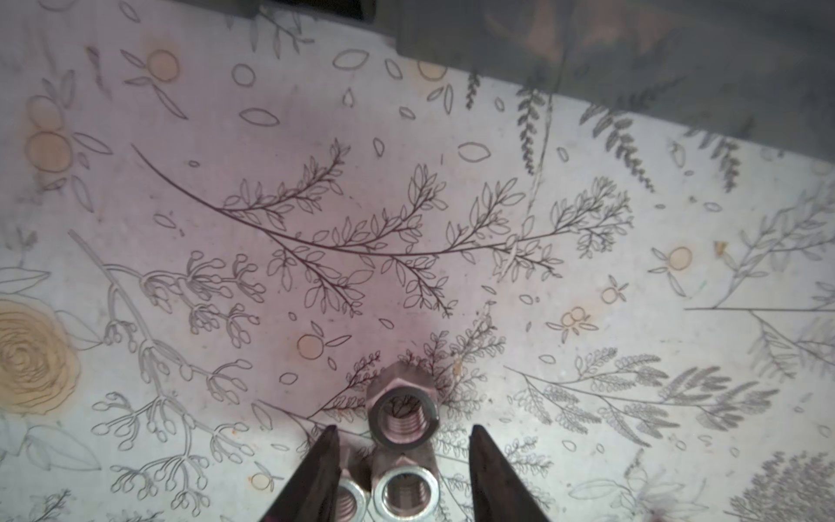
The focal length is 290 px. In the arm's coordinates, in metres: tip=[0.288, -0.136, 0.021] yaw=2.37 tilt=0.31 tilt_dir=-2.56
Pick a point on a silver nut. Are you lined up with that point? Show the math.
Silver nut: at (352, 492)
Where the gripper would land: (402, 433)
Offset right in the picture ≈ -0.017 m
Offset up in the picture ≈ -0.020 m
Picture right, in the arm's axes = (cos(yaw), sin(yaw)) = (cos(2.37), sin(2.37)) = (-0.717, 0.697)
Picture up, in the arm's axes = (-sin(yaw), cos(yaw)) = (-0.697, -0.717)
Move = offset right × picture right + offset up × picture up = -0.017 × (-0.717, 0.697) + (-0.020) × (-0.697, -0.717) = (0.026, 0.002) m
New position = tip + move = (0.288, -0.136) + (0.026, 0.002) = (0.314, -0.134) m
Distance to move = √(0.026² + 0.002²) = 0.026 m
Lined up (within 0.02 m)? 0.026 ≥ 0.02, so no
